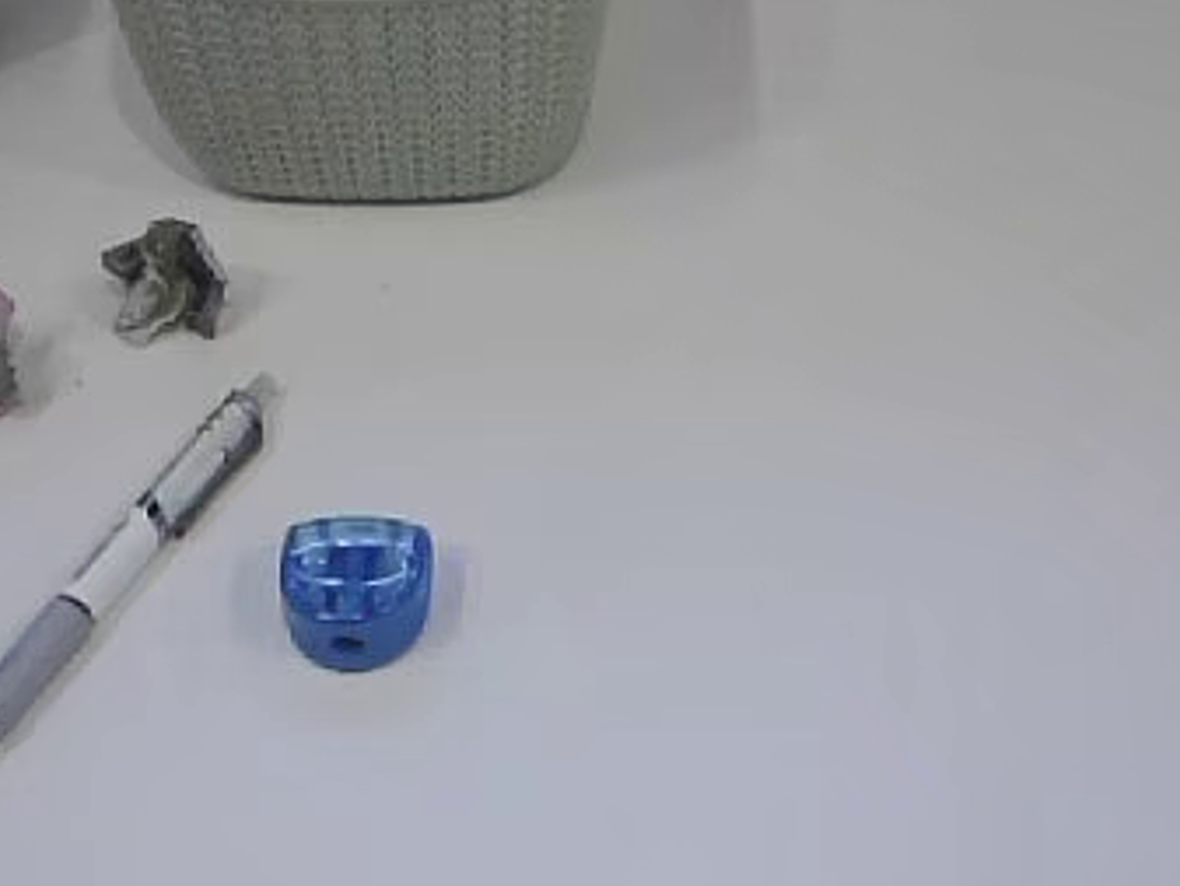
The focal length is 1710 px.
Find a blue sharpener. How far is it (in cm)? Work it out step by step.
Pixel: (358, 569)
Endpoints: (281, 595), (428, 595)
Size in the image = 428 − 281 = 147 px
Actual size ≈ 3.5 cm
Distance = focal length × actual size ÷ size in the image = 1710 × 3.5 ÷ 147 = 40.7 cm
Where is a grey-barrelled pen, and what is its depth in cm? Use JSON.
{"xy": [225, 443], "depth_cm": 46.3}
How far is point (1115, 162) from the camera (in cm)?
55.3
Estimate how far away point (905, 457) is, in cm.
47.1
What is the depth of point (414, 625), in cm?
42.5
